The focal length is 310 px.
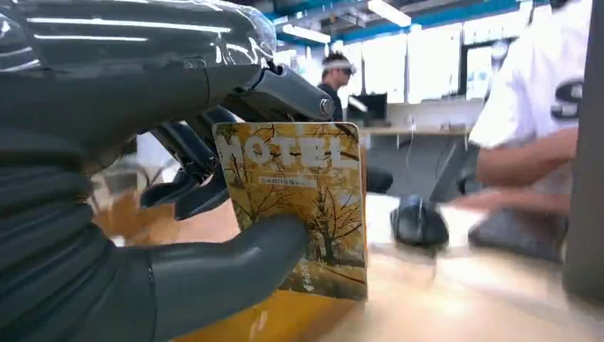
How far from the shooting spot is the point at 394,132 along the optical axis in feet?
7.733

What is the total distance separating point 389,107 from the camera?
99.79 inches

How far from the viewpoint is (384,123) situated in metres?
2.499

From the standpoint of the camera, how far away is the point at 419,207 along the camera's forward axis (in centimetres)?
35.8

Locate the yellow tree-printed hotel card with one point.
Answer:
[299,206]

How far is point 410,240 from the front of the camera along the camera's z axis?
33.2 cm
